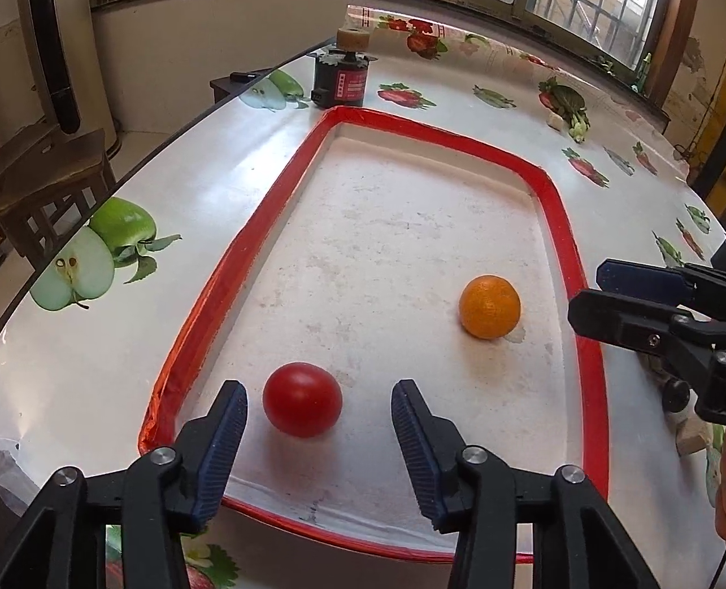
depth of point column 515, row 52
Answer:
Maybe 44.9 centimetres.
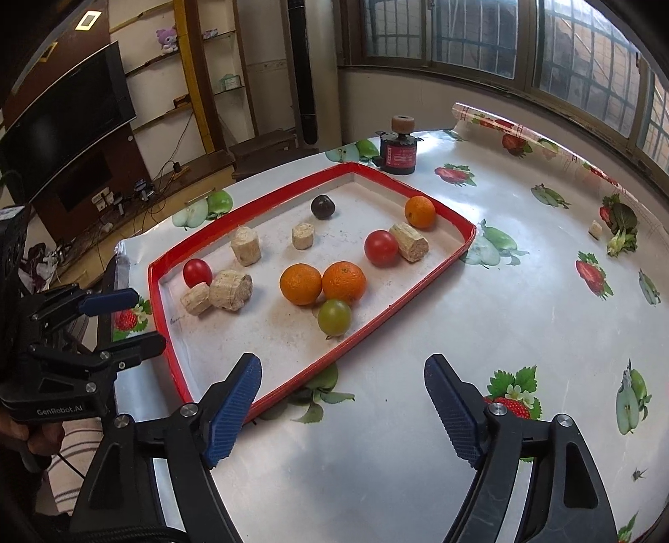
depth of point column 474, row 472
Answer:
Maybe 11.5 centimetres.
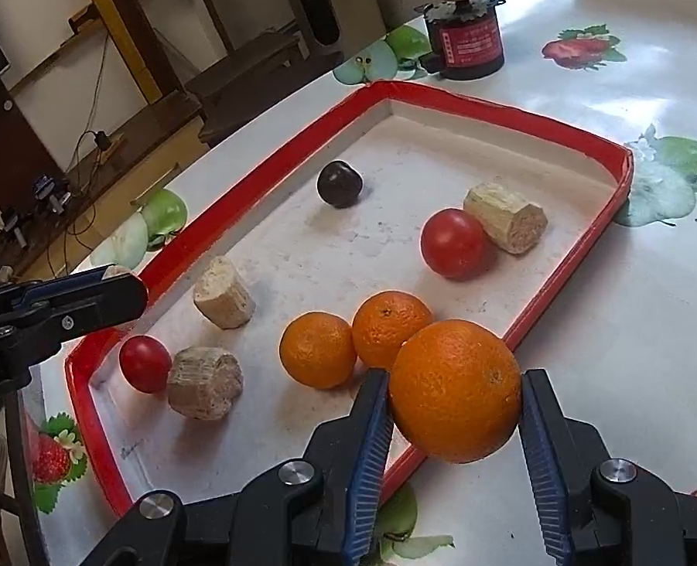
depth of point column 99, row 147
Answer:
Maybe 168.9 centimetres.
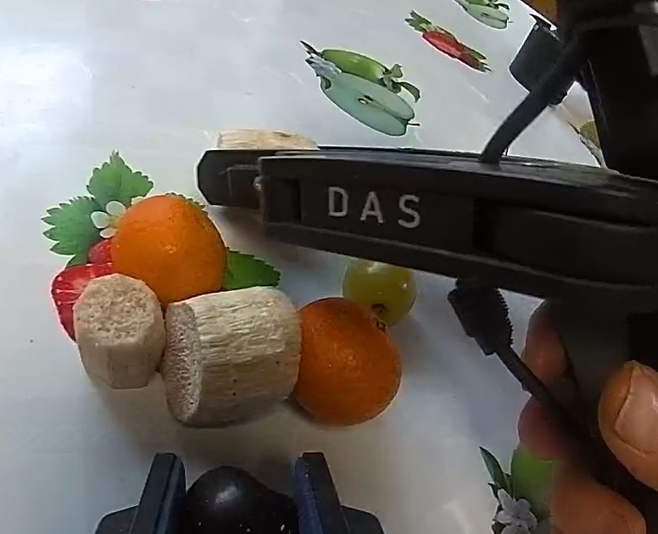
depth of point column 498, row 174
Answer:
Maybe 8.3 centimetres.
